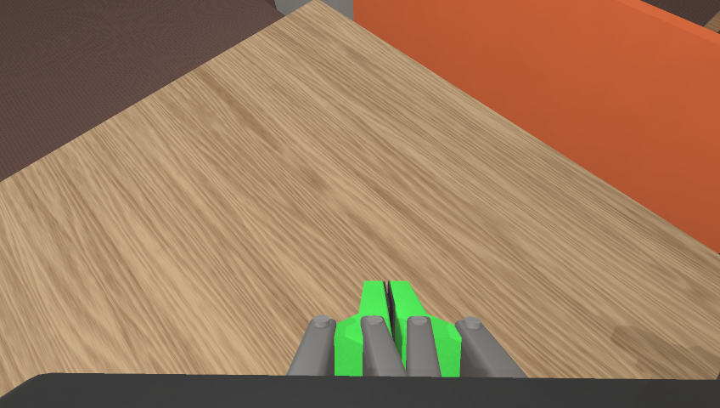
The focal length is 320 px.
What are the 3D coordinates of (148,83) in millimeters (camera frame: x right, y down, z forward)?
(-1029, -584, 1553)

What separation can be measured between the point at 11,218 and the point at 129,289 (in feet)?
0.72

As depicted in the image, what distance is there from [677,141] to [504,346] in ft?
1.28

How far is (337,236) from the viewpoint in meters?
0.42

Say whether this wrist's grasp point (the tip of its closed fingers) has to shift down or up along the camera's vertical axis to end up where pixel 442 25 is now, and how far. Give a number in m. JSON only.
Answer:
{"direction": "up", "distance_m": 0.379}

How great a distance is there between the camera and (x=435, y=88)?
534 mm

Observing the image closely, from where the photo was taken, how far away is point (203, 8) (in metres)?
1.81

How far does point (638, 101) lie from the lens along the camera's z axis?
455 millimetres

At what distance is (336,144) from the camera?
0.49 metres

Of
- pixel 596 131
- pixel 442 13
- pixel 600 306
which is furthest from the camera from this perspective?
pixel 442 13

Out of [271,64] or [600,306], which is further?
[271,64]

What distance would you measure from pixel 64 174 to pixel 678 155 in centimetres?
89.8

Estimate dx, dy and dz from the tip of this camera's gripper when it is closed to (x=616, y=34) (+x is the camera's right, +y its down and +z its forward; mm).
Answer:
(329, -263, 293)

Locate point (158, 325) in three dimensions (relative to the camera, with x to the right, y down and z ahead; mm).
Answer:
(-236, 142, 374)

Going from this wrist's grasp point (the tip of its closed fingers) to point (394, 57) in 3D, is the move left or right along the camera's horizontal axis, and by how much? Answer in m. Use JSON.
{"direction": "right", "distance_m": 0.051}

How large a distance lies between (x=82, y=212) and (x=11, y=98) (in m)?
1.76

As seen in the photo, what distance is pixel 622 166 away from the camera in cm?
53.2

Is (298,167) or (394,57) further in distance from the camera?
(394,57)

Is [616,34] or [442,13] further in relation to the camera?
[442,13]

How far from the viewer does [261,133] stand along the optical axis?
499 millimetres

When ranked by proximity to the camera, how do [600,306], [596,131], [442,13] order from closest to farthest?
[600,306] < [596,131] < [442,13]

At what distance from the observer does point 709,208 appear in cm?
47.8

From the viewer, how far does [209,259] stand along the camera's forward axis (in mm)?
409

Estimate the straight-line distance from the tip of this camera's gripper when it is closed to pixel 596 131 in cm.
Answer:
57.1

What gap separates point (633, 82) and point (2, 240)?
2.905ft

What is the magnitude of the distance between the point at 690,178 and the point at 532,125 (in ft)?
0.78

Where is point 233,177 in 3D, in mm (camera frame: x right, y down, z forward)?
(-184, -39, 464)
